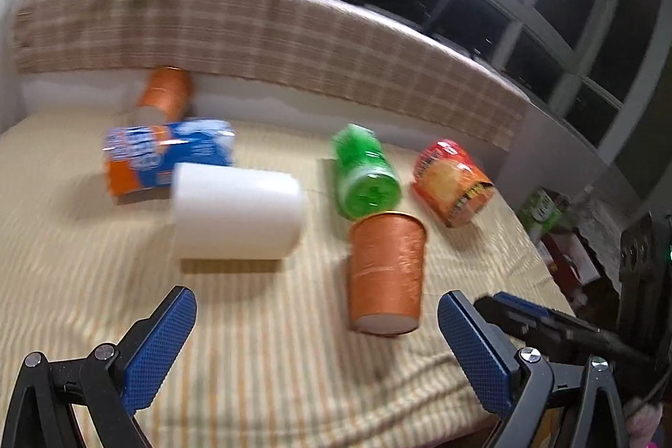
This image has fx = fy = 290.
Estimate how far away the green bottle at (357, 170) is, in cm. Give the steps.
Actual size: about 5.7 cm
Opposite edges: (335, 176), (388, 162)
Apparent size = sqrt((388 - 335)^2 + (176 - 162)^2) = 55 px
Distance from the camera = focal length * actual size / apparent size = 290 * 5.7 / 55 = 30.1 cm
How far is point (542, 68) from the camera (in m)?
1.194
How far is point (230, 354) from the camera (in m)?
0.178
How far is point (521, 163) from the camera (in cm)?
59.1
